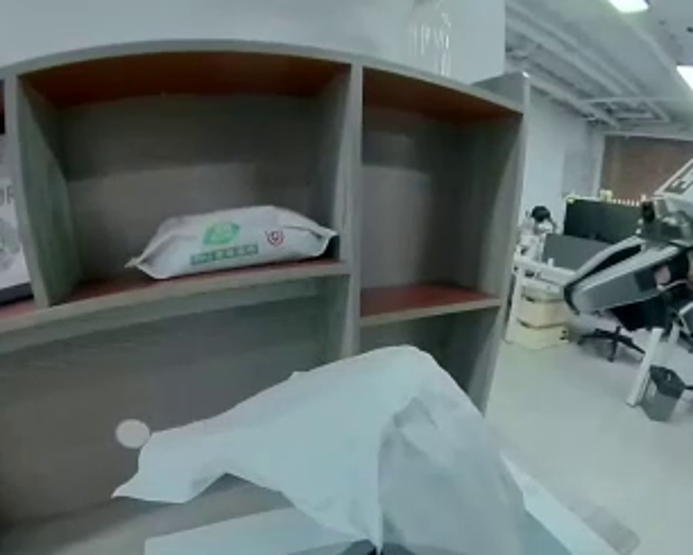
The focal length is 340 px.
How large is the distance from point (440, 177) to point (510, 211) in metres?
0.136

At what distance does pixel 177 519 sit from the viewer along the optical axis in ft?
1.291

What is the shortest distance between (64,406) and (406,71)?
0.590 meters

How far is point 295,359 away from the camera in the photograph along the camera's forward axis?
519 mm

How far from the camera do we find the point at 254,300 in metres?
0.468

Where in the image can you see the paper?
(336, 447)

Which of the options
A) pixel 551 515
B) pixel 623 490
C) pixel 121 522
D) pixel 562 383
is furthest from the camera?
pixel 562 383

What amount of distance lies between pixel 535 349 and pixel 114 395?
3.122 meters

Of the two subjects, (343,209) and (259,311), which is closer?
(343,209)

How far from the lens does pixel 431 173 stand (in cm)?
55.5

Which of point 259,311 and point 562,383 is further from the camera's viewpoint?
point 562,383

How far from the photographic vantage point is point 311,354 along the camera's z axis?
52.8cm

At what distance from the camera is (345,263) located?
0.381 meters

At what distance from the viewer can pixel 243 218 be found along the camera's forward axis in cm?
35.5

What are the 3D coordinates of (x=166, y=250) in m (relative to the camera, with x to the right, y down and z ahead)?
(-0.173, -0.032, 0.324)

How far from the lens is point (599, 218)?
7.211ft

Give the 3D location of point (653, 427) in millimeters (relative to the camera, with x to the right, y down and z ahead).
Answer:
(1997, 838, 1567)

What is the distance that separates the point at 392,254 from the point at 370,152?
0.518 feet
